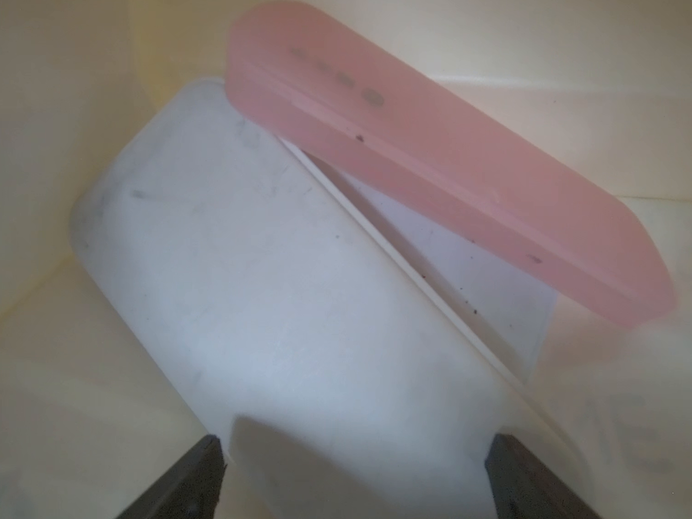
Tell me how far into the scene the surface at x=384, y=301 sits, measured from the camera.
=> 4.1 inches
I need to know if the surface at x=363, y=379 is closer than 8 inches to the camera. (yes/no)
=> Yes
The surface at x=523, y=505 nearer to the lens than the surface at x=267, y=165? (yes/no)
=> Yes
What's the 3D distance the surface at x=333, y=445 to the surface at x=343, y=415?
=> 0.4 inches
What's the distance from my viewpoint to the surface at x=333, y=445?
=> 3.9 inches
